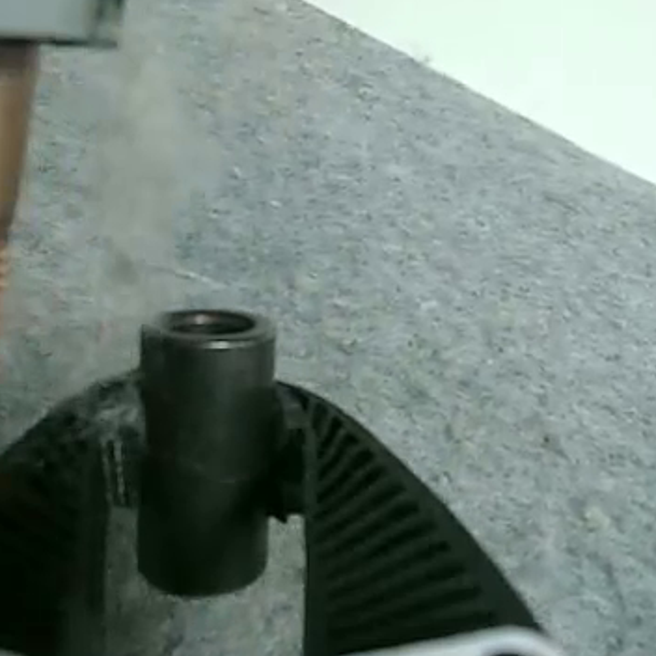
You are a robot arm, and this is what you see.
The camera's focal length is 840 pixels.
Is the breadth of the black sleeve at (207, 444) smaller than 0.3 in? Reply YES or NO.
NO
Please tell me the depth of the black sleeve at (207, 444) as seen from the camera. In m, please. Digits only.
0.110
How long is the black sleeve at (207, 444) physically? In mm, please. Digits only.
39
